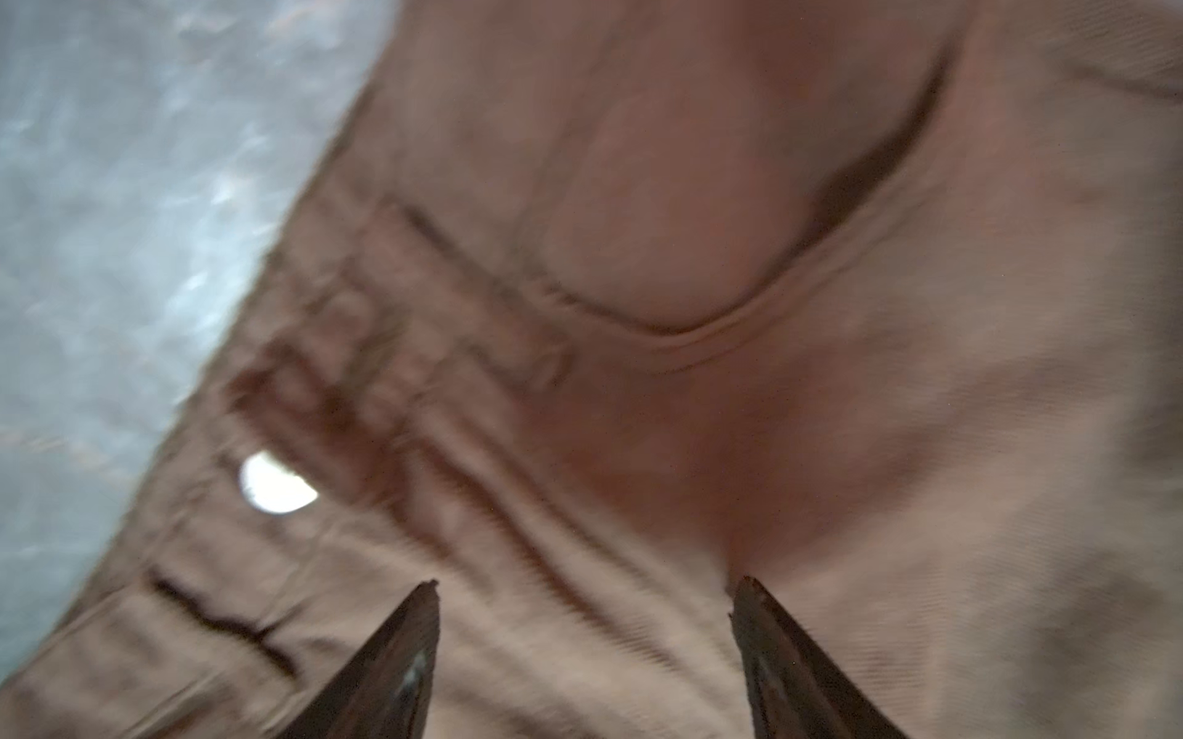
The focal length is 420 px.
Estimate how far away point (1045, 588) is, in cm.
10.9
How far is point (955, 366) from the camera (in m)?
0.103
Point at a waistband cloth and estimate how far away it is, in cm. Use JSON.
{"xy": [639, 416], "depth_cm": 11.3}
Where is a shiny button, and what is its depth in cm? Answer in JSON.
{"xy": [275, 490], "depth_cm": 11.7}
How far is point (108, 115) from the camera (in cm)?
10.2
